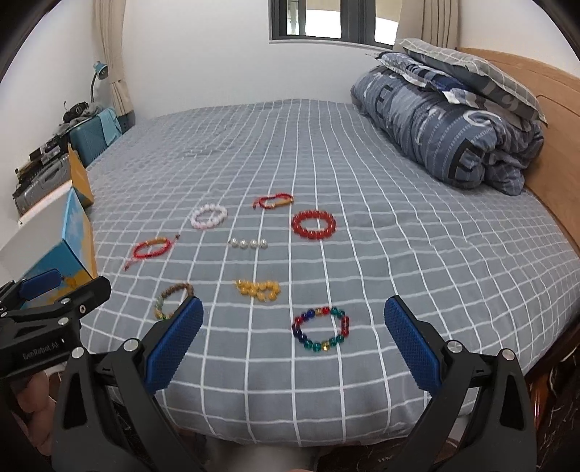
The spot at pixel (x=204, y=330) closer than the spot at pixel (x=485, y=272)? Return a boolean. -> True
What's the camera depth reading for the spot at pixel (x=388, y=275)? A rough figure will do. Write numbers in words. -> Thirty centimetres.
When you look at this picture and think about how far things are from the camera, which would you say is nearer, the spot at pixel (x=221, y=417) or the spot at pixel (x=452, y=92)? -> The spot at pixel (x=221, y=417).
